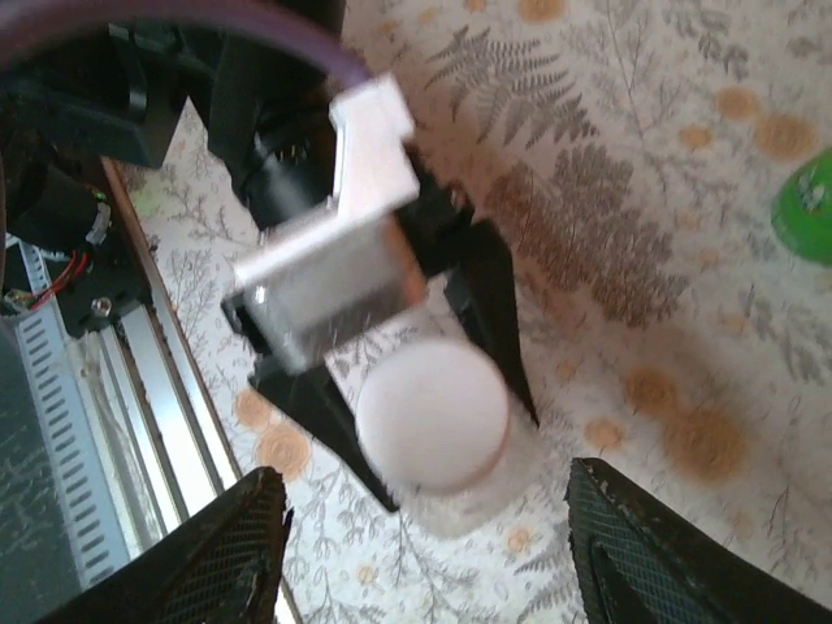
Operator: to bring the white cap seen at (432,412) to the green bottle, closer to camera or farther from camera?
Robot: farther
Operator: Look at the white cap seen at (432,412): is the green bottle to its left or its right in the photo?
Robot: right
Operator: With respect to the picture, does the white cap seen at (432,412) head down or up to reach the green bottle?
Robot: up
